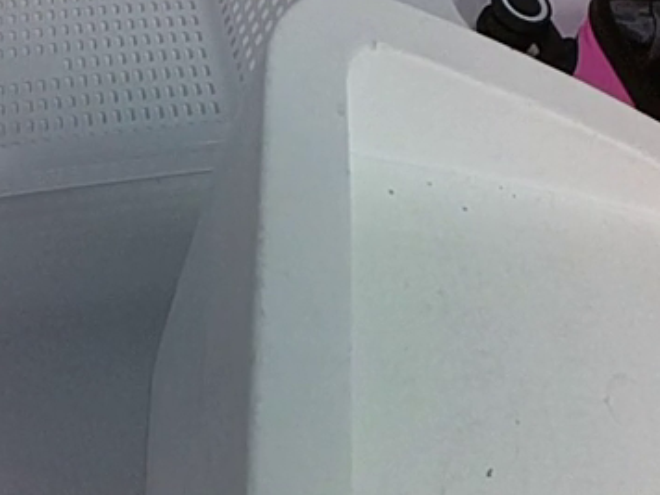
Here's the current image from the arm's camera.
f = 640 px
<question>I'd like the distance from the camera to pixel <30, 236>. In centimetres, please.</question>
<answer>approximately 34.0 cm</answer>
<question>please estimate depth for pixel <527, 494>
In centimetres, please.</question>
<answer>approximately 12.2 cm</answer>
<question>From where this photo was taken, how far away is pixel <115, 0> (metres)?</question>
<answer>approximately 0.417 m</answer>
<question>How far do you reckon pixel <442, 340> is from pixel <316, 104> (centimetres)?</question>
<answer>approximately 5.7 cm</answer>
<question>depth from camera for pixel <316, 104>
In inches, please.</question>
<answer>approximately 3.7 in</answer>
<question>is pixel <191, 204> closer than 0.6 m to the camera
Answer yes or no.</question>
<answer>yes</answer>
